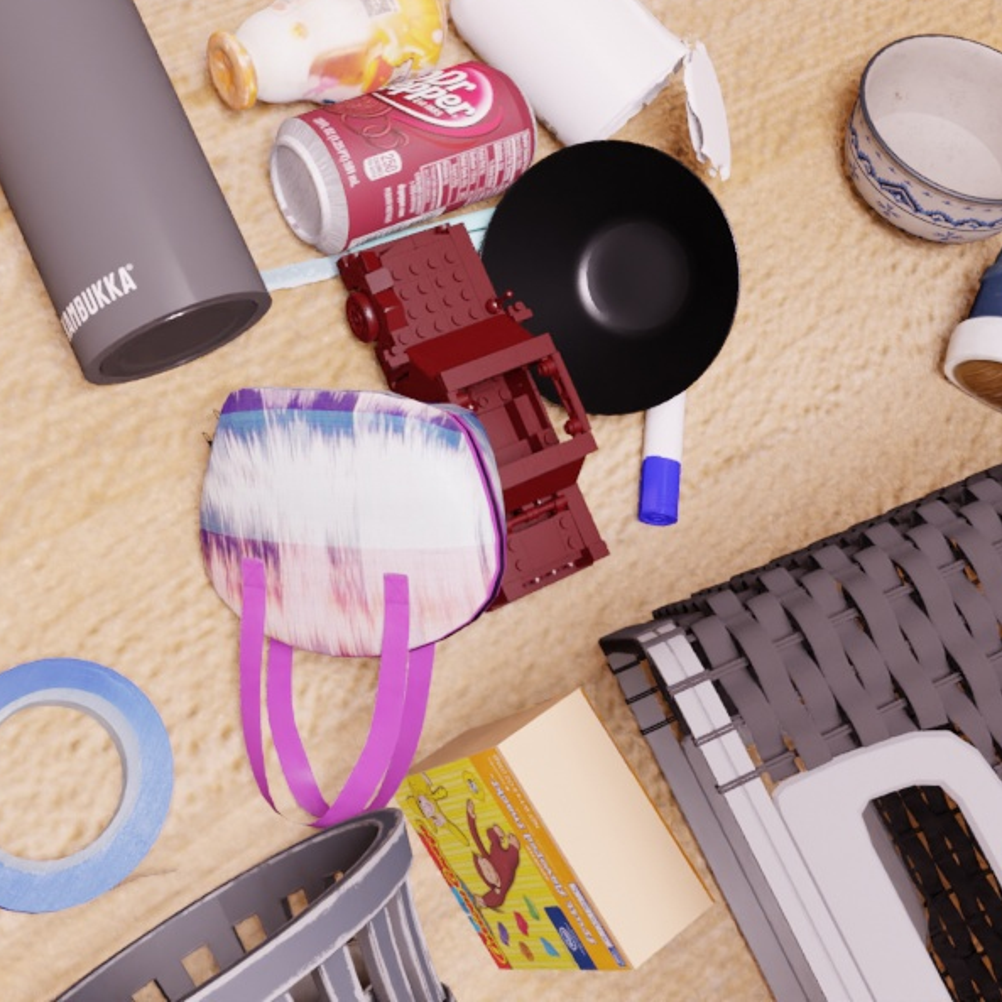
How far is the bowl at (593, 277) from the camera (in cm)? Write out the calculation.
Edges: (538, 160), (702, 375)
Physical span ~ 12.5 cm
Span in pixels = sqrt((702 - 538)**2 + (375 - 160)**2) = 270 px
Focal length ~ 1550 px
Distance = focal length * physical span / span in pixels = 1550 * 12.5 / 270 = 71.8 cm
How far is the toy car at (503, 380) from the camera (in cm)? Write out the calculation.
Edges: (400, 238), (570, 576)
Physical span ~ 16.5 cm
Span in pixels = sqrt((570 - 400)**2 + (576 - 238)**2) = 378 px
Distance = focal length * physical span / span in pixels = 1550 * 16.5 / 378 = 67.7 cm
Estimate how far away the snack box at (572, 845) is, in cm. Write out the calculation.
Edges: (475, 727), (625, 970)
Physical span ~ 10.9 cm
Span in pixels = sqrt((625 - 475)**2 + (970 - 727)**2) = 286 px
Distance = focal length * physical span / span in pixels = 1550 * 10.9 / 286 = 59.1 cm
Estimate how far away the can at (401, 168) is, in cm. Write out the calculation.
Edges: (276, 202), (530, 107)
Physical span ~ 12.4 cm
Span in pixels = sqrt((530 - 276)**2 + (202 - 107)**2) = 271 px
Distance = focal length * physical span / span in pixels = 1550 * 12.4 / 271 = 70.9 cm
